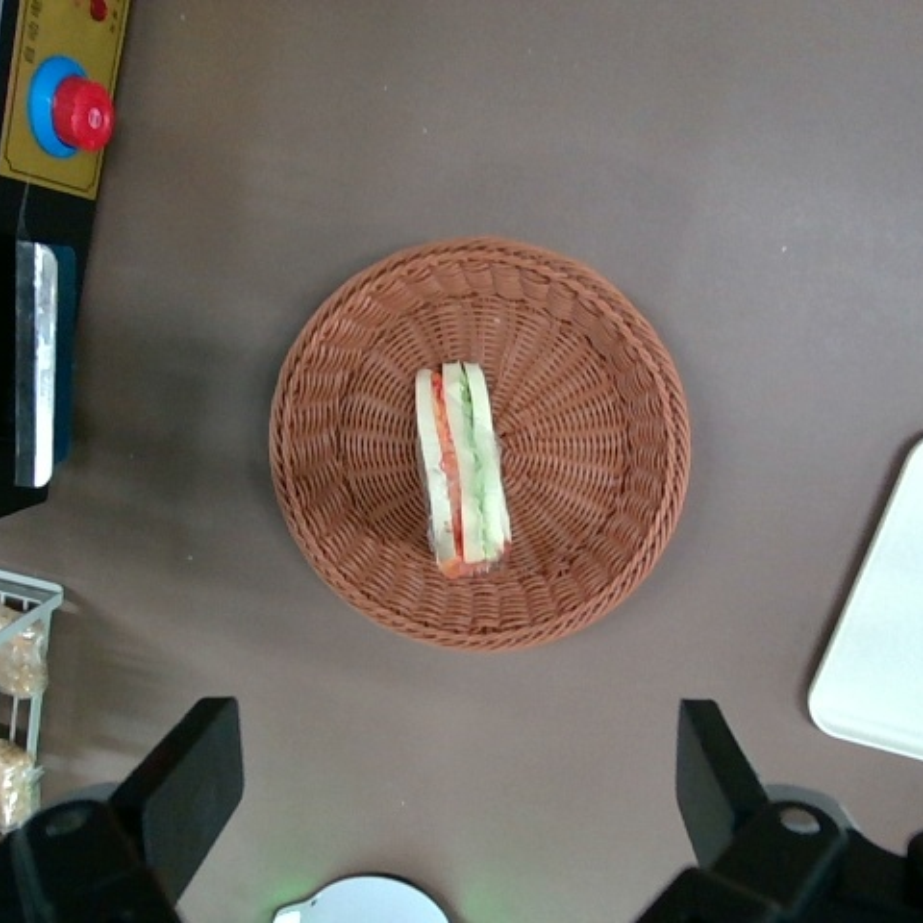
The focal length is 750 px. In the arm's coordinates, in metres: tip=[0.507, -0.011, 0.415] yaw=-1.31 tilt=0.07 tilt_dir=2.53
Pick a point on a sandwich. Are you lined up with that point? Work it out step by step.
Sandwich: pixel (462, 468)
Going straight down, the gripper lands at: (529, 429)
Error right in the picture ~ -0.041 m
Error up in the picture ~ -0.013 m
Picture right, in the arm's axes = (cos(yaw), sin(yaw)) = (cos(-1.31), sin(-1.31)) = (0.258, -0.966)
Picture up, in the arm's axes = (-sin(yaw), cos(yaw)) = (0.966, 0.258)
Move = error right * picture right + error up * picture up = -0.041 * (0.258, -0.966) + (-0.013) * (0.966, 0.258) = (-0.023, 0.036) m
Goal = tip + move = (0.507, -0.011) + (-0.023, 0.036) = (0.484, 0.025) m
Length of the move = sqrt((-0.023)**2 + 0.036**2) = 0.043 m
Lined up (within 0.02 m)? 0.043 >= 0.02, so no
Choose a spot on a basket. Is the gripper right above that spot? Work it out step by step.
Basket: pixel (593, 385)
Going straight down, the gripper lands at: (529, 429)
Error right in the picture ~ 0.047 m
Error up in the picture ~ 0.031 m
Picture right, in the arm's axes = (cos(yaw), sin(yaw)) = (cos(-1.31), sin(-1.31)) = (0.258, -0.966)
Picture up, in the arm's axes = (-sin(yaw), cos(yaw)) = (0.966, 0.258)
Move = error right * picture right + error up * picture up = 0.047 * (0.258, -0.966) + 0.031 * (0.966, 0.258) = (0.042, -0.037) m
Goal = tip + move = (0.507, -0.011) + (0.042, -0.037) = (0.549, -0.048) m
Length of the move = sqrt(0.042**2 + (-0.037)**2) = 0.056 m
Lined up (within 0.02 m)? 0.056 >= 0.02, so no
